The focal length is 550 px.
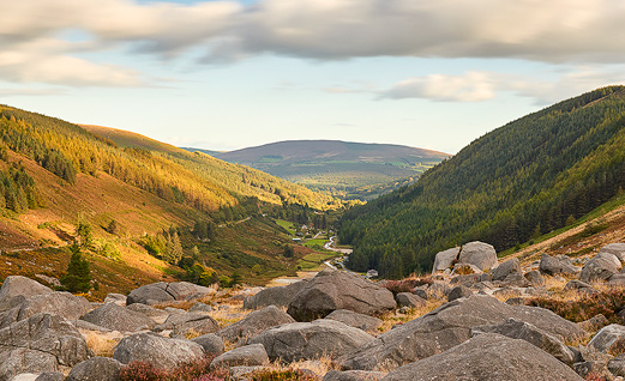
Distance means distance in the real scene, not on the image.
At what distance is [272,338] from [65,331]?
8266 mm

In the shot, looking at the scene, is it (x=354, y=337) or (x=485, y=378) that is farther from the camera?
(x=354, y=337)

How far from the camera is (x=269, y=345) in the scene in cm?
2266

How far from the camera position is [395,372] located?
13245mm

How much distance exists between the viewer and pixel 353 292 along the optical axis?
35.0 m

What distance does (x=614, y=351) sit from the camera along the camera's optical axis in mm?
18717

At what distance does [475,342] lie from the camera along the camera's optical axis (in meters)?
13.5

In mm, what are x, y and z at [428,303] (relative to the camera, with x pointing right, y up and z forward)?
(7419, -7039, 35607)

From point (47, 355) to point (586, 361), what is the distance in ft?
61.3

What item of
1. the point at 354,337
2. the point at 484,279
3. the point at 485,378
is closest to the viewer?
the point at 485,378

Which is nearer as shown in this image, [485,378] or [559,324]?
[485,378]

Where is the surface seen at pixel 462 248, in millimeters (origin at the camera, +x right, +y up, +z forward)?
(16802, -6314, 61910)

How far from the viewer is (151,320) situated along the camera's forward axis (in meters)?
39.2

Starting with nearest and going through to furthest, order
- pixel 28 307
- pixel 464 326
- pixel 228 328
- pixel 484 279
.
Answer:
1. pixel 464 326
2. pixel 228 328
3. pixel 28 307
4. pixel 484 279

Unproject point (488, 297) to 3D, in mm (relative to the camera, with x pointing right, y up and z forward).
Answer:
(7069, -4208, 22355)

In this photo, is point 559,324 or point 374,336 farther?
point 374,336

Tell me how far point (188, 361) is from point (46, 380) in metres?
4.74

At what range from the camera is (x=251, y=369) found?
19.5 metres

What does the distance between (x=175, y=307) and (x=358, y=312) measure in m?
25.3

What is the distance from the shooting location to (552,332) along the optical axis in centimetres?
2204

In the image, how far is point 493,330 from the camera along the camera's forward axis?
1679 cm

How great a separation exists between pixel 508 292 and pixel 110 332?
24.1m

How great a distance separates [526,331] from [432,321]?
469 centimetres
